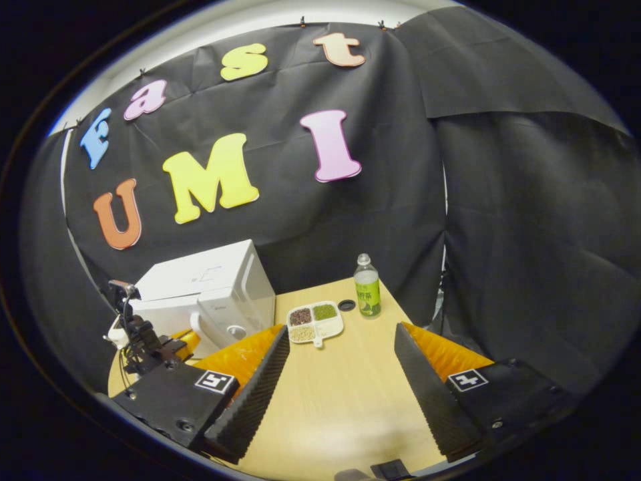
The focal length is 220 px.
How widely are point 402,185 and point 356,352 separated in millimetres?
687

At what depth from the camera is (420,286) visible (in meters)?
0.98

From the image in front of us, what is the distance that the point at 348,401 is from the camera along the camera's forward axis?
0.31 meters

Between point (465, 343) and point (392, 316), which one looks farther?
point (465, 343)

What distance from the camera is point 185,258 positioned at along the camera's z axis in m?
0.64

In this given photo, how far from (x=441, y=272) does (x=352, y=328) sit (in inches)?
27.49

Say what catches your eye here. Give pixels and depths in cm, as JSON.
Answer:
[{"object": "green-labelled bottle", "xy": [366, 287], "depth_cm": 49.0}, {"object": "wooden table", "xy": [338, 401], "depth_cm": 31.7}, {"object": "microwave", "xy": [205, 287], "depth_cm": 41.6}, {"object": "small black cap", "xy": [346, 305], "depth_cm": 61.6}]

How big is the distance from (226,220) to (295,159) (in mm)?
369

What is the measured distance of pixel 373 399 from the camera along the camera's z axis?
302mm

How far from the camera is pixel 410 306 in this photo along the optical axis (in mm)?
1035

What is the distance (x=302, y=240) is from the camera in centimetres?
82.8

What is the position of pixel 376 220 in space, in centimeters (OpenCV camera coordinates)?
(22.1, -9.0, 82.5)

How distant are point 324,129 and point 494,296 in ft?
3.23

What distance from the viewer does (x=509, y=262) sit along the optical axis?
1.703 ft

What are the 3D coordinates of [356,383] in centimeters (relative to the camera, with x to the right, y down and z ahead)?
(7.1, 34.5, 35.4)

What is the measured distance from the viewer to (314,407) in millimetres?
310

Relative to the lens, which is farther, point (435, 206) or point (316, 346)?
point (435, 206)
